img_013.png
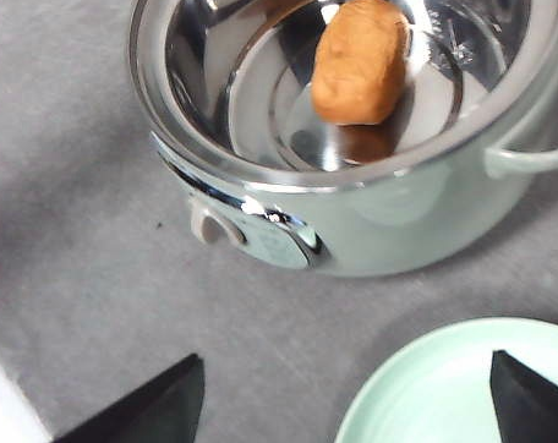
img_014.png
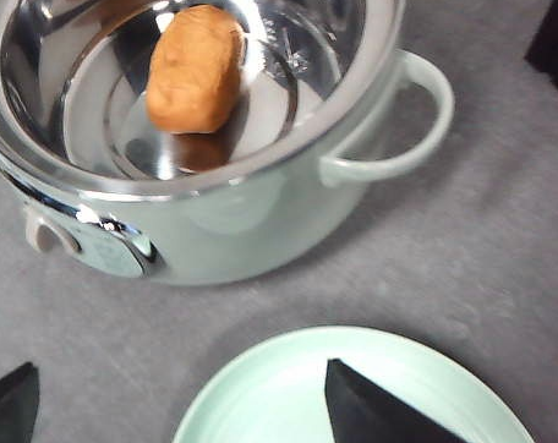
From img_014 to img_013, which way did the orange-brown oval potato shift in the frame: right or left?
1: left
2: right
2
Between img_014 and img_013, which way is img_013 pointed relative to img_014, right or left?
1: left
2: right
1
